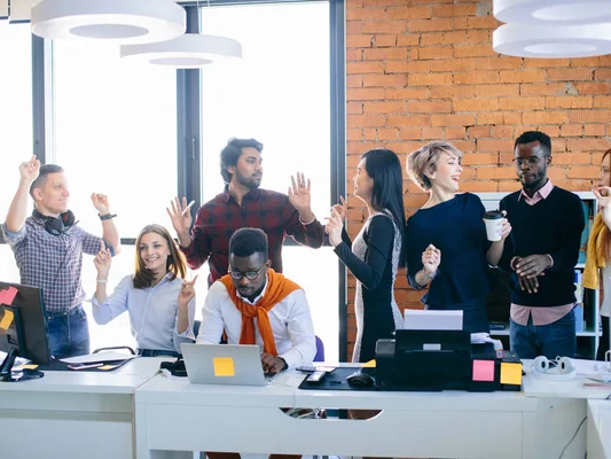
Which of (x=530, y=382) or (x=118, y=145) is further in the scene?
(x=118, y=145)

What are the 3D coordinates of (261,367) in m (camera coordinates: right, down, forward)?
(-0.17, 0.53, 2.85)

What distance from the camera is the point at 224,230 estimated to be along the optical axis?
3877 mm

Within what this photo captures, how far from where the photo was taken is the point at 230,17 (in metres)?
5.21

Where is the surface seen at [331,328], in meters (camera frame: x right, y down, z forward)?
(0.18, 0.68, 5.11)

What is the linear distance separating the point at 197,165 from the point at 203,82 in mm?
596

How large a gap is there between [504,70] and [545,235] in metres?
1.53

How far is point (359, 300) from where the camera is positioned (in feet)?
11.8

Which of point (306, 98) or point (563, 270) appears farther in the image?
point (306, 98)

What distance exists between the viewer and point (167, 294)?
3.77 meters

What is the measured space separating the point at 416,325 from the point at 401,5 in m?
2.68

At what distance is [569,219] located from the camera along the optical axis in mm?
3532

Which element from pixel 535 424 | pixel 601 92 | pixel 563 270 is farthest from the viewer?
pixel 601 92

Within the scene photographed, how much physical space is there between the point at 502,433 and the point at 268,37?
3.36 m

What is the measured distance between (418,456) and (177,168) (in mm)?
3104

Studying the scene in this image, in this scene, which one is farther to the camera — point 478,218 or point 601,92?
point 601,92

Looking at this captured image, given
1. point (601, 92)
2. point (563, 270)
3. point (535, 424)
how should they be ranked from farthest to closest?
1. point (601, 92)
2. point (563, 270)
3. point (535, 424)

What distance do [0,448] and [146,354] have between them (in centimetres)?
86

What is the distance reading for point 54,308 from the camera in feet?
13.1

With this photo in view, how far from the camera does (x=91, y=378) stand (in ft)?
10.0

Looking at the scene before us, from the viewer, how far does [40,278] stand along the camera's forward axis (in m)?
3.99

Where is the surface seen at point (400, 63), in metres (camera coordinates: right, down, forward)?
(0.61, -1.05, 4.77)

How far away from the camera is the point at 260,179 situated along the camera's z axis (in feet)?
12.9
